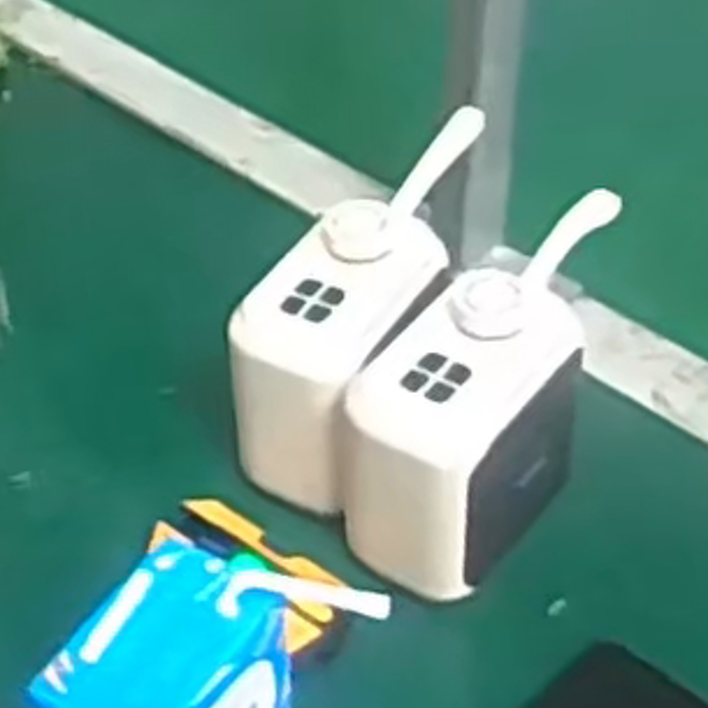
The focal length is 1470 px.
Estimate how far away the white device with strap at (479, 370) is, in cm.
53.0
